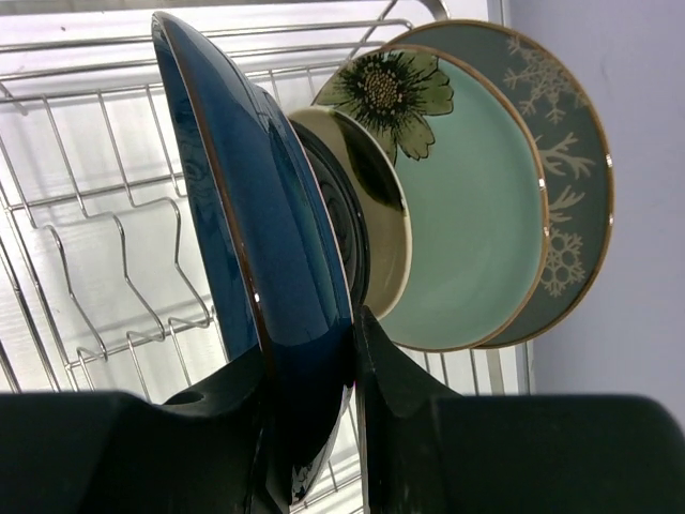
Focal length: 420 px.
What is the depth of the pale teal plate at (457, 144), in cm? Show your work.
True size ≈ 17.7 cm
Opposite edges: (402, 47), (490, 338)
Size in pixels = √((490 − 402)² + (338 − 47)²) = 304 px
Distance from the camera = focal length × true size / size in pixels = 420 × 17.7 / 304 = 24.5 cm
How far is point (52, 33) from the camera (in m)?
0.279
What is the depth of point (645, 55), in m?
0.371
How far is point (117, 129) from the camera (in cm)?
30.0
